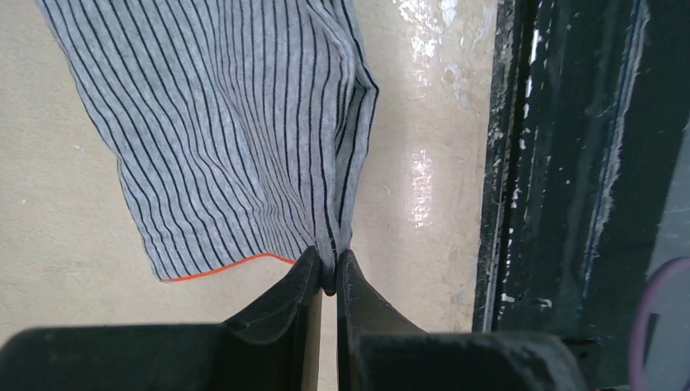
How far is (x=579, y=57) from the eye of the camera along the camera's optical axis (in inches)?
8.28

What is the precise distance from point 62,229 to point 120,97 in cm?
9.0

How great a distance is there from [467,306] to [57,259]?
269 millimetres

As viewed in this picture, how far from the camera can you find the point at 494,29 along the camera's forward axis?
0.206m

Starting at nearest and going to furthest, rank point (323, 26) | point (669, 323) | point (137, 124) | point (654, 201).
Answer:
point (323, 26), point (137, 124), point (654, 201), point (669, 323)

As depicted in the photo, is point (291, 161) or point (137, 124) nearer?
point (291, 161)

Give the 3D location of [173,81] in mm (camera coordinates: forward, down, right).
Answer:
(186, -60, -89)

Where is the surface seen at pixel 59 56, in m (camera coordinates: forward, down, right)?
(0.185, -0.072, -0.148)

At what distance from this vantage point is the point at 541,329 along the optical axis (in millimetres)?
263

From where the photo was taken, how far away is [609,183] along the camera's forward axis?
232 mm

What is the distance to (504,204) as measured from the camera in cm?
23.7

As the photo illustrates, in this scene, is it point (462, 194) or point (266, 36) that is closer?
point (266, 36)

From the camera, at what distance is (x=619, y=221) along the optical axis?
24.1 centimetres

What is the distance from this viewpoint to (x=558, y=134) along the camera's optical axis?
0.732 ft

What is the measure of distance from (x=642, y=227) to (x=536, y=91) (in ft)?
0.421

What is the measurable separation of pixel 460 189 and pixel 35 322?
282 millimetres

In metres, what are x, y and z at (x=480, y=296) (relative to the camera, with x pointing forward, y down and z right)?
(0.255, 0.073, 0.098)

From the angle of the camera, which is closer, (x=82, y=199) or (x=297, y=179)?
(x=297, y=179)

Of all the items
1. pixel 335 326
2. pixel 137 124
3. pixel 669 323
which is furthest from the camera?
pixel 669 323

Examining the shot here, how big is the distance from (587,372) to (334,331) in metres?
0.306

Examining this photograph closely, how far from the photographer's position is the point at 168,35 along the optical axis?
0.179 metres

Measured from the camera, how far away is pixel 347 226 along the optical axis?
14.2 cm

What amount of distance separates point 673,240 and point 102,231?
15.00 inches
